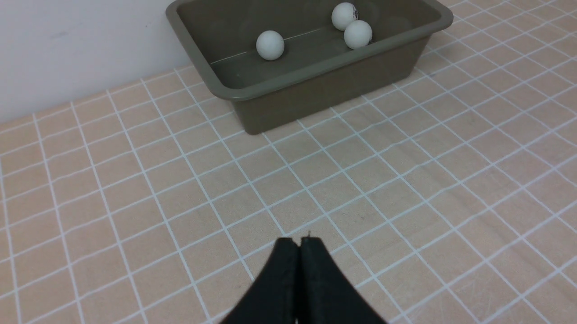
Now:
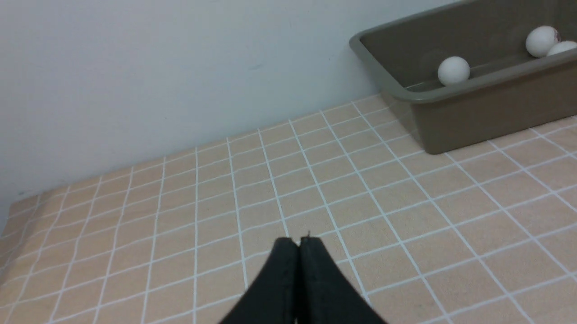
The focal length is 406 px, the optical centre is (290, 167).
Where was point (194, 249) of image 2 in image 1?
[9, 259]
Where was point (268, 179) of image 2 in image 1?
[89, 167]
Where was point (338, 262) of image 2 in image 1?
[168, 255]
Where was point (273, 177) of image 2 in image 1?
[94, 164]
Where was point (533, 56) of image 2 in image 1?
[337, 29]
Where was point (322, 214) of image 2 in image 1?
[151, 205]
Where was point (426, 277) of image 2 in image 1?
[245, 259]
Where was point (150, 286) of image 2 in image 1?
out of view
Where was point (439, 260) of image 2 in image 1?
[255, 242]
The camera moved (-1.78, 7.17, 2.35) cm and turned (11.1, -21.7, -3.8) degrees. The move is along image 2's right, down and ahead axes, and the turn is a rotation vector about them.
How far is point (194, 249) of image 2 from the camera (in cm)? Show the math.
Match in image 1: (9, 259)
Lens distortion: small
With the camera's turn undone = (9, 259) rotated by (-11.1, 21.7, 3.8) degrees = (181, 312)
Parallax in y = 312 - 249 = 63 px
Pixels from centre = 312 - 167 = 145 px
Depth = (focal length * move down - pixels from centre * move ahead) / parallax = (406 * 7.17 - 145 * 2.35) / 63 = (2911.02 - 340.75) / 63 = 2570.27 / 63 = 40.8 cm
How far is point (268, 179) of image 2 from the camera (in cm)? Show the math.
Match in image 1: (89, 167)
Lens distortion: small
With the camera's turn undone = (89, 167) rotated by (-11.1, 21.7, 3.8) degrees = (254, 236)
Parallax in y = 236 - 179 = 57 px
Pixels from centre = 236 - 167 = 69 px
Depth = (focal length * move down - pixels from centre * move ahead) / parallax = (406 * 7.17 - 69 * 2.35) / 57 = (2911.02 - 162.15) / 57 = 2748.87 / 57 = 48.2 cm
